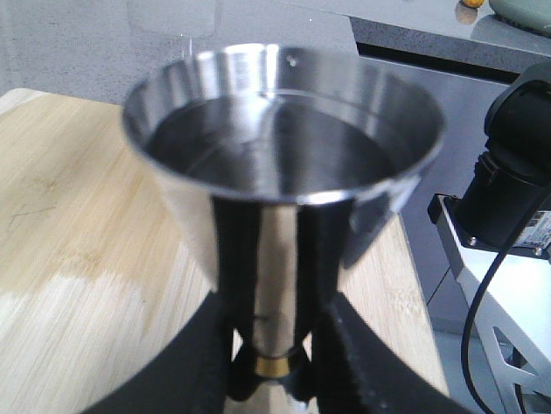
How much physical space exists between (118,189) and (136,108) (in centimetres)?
18.7

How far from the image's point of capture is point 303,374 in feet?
0.339

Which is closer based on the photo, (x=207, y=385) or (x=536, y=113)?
(x=207, y=385)

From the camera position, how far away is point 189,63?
0.280 ft

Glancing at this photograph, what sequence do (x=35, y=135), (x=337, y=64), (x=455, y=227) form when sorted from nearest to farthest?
1. (x=337, y=64)
2. (x=35, y=135)
3. (x=455, y=227)

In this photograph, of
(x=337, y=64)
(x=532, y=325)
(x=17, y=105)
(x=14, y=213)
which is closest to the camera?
(x=337, y=64)

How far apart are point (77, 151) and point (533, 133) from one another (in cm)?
36.7

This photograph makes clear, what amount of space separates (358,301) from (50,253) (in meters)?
0.149

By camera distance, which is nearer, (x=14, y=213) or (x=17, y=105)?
(x=14, y=213)

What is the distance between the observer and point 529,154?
38.8cm

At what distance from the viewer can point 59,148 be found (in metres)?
0.270

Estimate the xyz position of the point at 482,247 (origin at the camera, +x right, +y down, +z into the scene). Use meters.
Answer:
(0.213, 0.041, 0.448)

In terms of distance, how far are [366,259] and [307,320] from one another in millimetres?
158

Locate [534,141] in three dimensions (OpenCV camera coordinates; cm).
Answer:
(22.7, -5.8, 37.9)

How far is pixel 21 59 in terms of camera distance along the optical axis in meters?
0.392

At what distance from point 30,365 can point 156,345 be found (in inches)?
1.80

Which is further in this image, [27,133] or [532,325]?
[532,325]

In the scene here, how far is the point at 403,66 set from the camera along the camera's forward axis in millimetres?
769

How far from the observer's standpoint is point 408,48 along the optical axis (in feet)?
2.455

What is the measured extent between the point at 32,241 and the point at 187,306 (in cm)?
8.3

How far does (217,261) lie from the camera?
66mm

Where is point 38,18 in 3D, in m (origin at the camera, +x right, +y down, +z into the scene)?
(-0.261, -0.207, 0.473)

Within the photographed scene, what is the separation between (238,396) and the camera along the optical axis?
0.106 m
